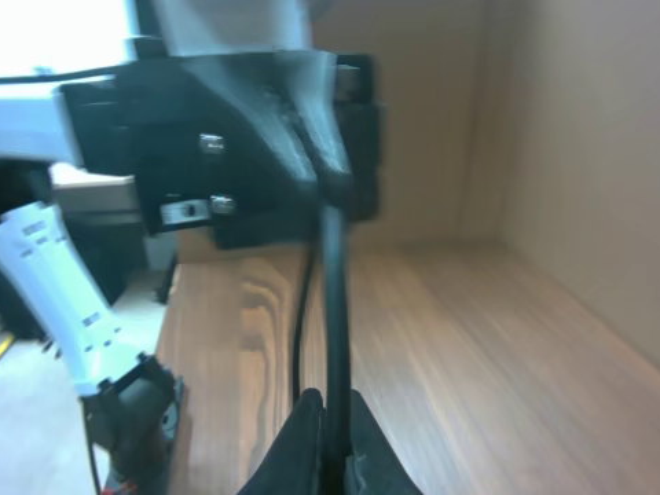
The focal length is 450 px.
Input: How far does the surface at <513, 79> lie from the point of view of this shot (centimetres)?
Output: Approx. 97.3 centimetres.
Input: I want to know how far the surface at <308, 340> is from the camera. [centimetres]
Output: Approx. 77.2 centimetres.
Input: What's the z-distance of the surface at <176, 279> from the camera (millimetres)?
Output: Approx. 960 millimetres.
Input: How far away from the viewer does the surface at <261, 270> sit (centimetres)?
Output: Approx. 98.9 centimetres.
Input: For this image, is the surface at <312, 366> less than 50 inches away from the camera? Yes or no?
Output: Yes.
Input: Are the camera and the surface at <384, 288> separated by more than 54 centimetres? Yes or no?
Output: Yes.
